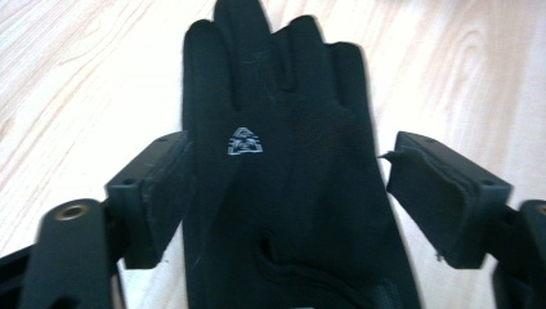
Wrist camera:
nearest to cam (the glove @ (292, 242)|the small white emblem @ (244, 140)): glove
width (the small white emblem @ (244, 140)) (cm): 1.6
distance between the glove @ (292, 242) and the small white emblem @ (244, 140) (cm): 6.2
